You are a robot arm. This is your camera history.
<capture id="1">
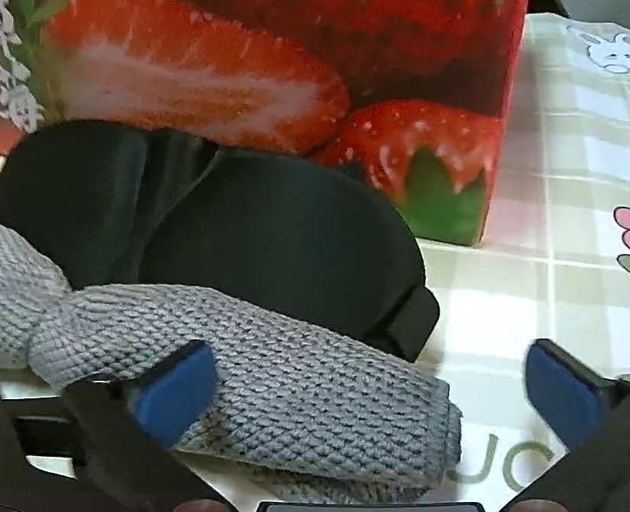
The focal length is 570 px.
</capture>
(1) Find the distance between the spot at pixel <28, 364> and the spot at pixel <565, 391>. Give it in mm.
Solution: Around 182 millimetres
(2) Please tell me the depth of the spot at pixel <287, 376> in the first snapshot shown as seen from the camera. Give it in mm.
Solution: Around 158 millimetres
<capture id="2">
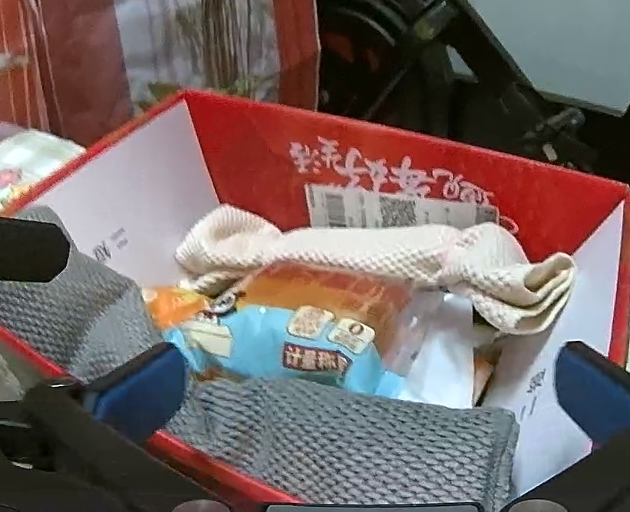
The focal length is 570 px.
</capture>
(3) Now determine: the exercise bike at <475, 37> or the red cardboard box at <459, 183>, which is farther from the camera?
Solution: The exercise bike
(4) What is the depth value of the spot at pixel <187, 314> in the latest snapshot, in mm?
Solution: Around 315 millimetres
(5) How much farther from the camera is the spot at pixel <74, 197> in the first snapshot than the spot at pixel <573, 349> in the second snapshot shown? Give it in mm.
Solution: 119 millimetres
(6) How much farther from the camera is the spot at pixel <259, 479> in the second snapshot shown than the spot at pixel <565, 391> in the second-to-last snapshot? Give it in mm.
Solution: 61 millimetres
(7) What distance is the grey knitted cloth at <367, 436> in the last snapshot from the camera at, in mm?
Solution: Around 184 millimetres
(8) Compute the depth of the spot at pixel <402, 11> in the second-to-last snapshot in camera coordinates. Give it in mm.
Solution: Around 179 millimetres
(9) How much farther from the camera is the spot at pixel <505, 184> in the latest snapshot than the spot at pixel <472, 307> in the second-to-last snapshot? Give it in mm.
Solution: 84 millimetres
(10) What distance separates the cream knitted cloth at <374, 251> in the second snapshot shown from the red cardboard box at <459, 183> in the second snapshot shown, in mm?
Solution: Around 64 millimetres
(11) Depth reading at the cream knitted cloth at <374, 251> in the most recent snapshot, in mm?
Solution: Around 316 millimetres
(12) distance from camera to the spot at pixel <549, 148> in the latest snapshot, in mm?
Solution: Around 730 millimetres
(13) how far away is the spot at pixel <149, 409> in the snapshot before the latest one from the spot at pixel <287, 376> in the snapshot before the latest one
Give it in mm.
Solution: Around 64 millimetres
